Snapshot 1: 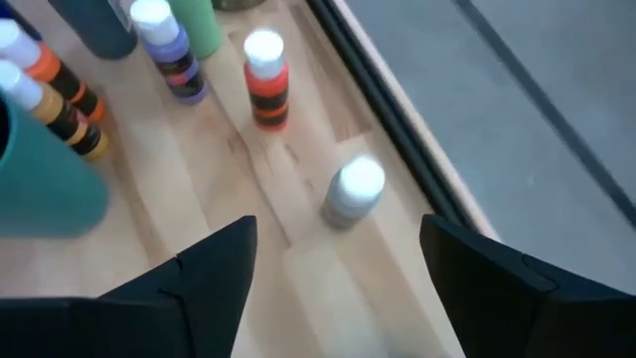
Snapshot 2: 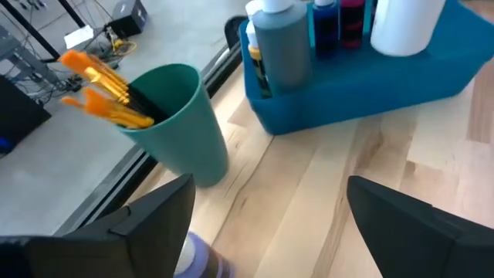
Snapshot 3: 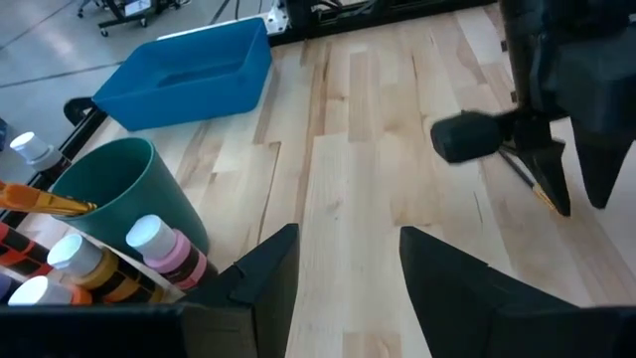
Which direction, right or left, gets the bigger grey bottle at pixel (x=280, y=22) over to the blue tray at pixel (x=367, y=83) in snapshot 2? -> Right.
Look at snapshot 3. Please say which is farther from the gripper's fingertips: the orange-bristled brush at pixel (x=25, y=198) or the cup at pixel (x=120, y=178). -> The cup.
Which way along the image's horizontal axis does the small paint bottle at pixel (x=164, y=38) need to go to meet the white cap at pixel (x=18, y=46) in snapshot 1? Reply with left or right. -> Left.
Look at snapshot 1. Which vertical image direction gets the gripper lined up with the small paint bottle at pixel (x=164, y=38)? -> Up.
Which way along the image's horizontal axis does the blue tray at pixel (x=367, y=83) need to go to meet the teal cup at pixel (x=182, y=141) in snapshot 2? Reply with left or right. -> Left.
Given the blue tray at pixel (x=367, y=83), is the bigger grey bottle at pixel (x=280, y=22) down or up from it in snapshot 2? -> Up.
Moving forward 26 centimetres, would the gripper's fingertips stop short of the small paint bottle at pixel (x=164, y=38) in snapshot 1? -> No.
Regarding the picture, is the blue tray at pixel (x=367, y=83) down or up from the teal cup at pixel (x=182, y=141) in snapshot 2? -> Up.
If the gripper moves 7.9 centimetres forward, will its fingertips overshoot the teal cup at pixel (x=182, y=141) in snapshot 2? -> No.
